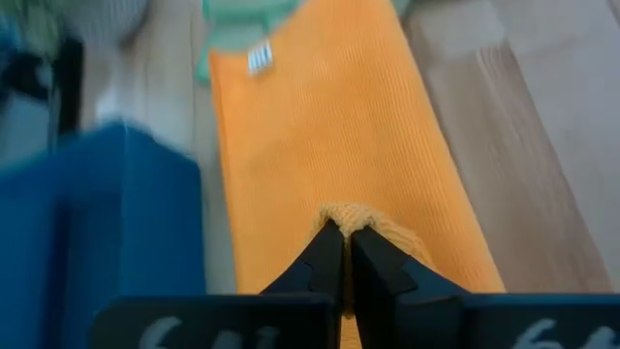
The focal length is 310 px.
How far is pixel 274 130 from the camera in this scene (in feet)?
0.681

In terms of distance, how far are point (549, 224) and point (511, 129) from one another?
0.163ft

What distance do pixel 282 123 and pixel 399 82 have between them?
7.8cm

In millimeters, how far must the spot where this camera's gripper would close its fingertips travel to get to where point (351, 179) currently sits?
70

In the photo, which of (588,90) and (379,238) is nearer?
(379,238)

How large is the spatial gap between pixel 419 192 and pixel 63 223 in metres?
0.337

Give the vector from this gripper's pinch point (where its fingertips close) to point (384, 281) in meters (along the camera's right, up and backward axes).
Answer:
(0.004, -0.002, 0.046)

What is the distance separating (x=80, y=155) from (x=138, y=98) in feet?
0.325

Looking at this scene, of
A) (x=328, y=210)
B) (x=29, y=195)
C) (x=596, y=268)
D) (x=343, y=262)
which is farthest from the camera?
(x=29, y=195)

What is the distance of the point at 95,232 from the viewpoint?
292 millimetres

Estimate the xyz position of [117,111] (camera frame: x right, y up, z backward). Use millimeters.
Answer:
(-201, 68, -320)

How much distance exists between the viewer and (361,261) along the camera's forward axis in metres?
0.079

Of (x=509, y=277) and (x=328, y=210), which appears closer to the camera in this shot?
(x=328, y=210)

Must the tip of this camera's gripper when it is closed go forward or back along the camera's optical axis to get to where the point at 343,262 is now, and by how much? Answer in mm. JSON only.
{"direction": "back", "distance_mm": 31}

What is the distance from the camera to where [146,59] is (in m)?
0.317

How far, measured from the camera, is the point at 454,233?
142mm

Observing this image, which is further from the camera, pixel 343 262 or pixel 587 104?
pixel 587 104

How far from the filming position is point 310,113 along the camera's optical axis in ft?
0.648

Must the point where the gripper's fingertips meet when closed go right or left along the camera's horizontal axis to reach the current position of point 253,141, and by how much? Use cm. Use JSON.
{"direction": "left", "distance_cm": 5.1}

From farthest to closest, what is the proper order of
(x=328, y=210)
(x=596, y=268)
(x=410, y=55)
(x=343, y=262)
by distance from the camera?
(x=410, y=55), (x=596, y=268), (x=328, y=210), (x=343, y=262)

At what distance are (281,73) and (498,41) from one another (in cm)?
13.1

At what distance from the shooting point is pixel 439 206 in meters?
0.147

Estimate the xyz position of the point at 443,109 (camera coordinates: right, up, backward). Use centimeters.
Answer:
(7.4, 3.9, -17.7)

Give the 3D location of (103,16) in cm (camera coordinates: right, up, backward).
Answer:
(-19.9, 15.2, -29.4)

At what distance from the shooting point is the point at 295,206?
0.620ft

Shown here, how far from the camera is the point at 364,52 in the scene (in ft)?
0.605

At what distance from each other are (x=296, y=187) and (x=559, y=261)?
0.445ft
